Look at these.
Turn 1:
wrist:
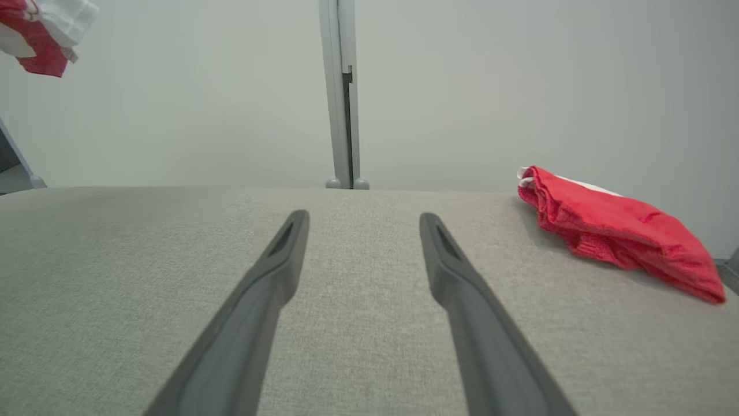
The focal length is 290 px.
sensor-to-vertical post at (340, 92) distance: 0.607 metres.
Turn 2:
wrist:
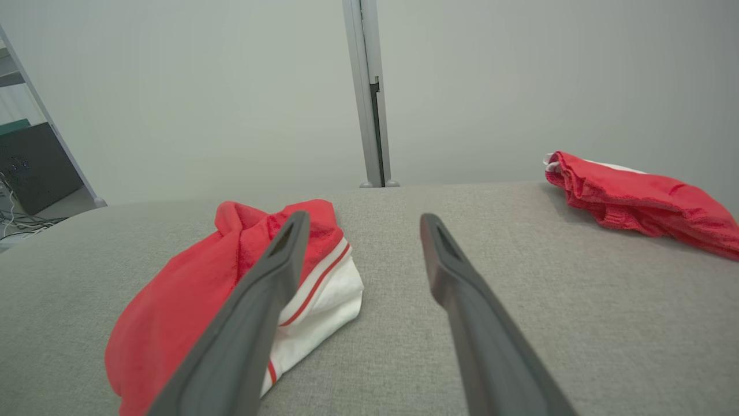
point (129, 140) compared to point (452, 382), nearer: Point (452, 382).
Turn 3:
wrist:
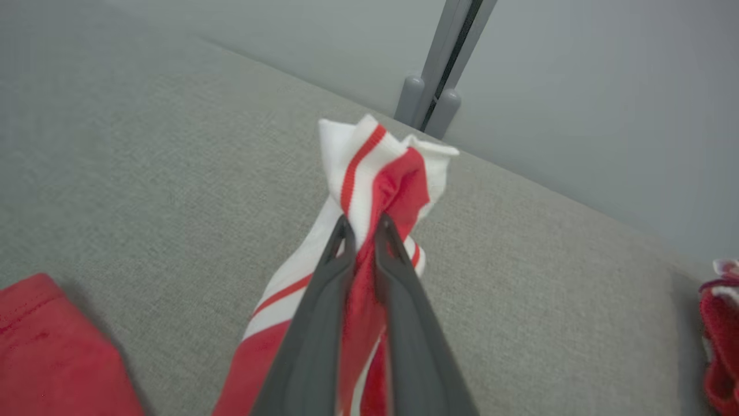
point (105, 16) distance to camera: 0.310 metres.
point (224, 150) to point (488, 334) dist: 0.230 metres.
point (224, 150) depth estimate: 0.221 metres.
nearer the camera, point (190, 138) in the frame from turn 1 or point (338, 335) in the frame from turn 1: Point (338, 335) in the frame from turn 1.
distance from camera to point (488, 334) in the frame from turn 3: 0.177 metres.
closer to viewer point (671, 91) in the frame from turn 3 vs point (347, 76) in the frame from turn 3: Point (671, 91) in the frame from turn 3.
